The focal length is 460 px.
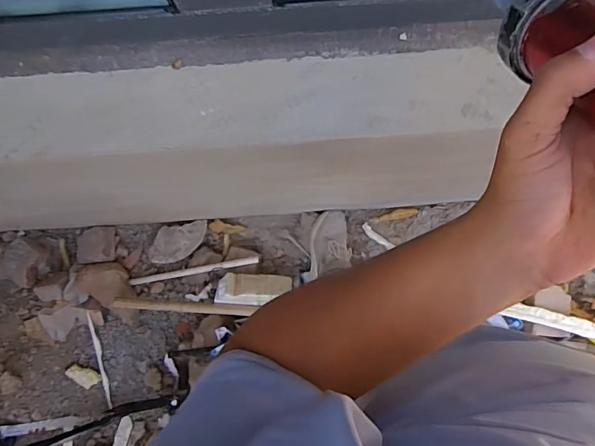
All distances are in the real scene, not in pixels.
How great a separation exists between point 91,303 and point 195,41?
1202 millimetres

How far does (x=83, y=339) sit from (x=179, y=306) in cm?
35.1

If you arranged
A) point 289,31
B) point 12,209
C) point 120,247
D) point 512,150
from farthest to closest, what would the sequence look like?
point 120,247, point 12,209, point 289,31, point 512,150

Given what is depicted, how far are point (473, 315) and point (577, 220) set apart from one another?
83 millimetres

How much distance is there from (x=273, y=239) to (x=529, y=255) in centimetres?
121.0

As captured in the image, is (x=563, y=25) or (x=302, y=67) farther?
(x=302, y=67)

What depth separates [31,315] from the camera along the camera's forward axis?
142.0cm

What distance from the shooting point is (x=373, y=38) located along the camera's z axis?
0.41m

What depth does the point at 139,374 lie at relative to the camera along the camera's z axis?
1451 millimetres

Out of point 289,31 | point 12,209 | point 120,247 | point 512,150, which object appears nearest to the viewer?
point 512,150

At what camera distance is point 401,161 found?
125.0 centimetres

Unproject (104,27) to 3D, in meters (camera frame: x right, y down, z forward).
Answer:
(-0.169, -0.172, 0.406)

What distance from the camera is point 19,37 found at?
0.40 meters

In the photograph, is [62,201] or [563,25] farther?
[62,201]

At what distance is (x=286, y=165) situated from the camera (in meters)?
1.32

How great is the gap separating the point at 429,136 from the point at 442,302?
18.7 cm

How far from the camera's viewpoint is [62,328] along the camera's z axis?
1414 mm

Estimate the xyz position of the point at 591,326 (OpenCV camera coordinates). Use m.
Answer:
(0.826, 0.291, 1.260)

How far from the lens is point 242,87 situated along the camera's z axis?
0.42 m

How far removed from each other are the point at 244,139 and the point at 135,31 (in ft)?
0.44

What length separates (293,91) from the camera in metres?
0.42

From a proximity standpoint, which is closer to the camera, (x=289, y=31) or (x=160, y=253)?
(x=289, y=31)

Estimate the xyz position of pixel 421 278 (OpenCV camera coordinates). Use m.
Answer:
(0.077, 0.035, 0.283)
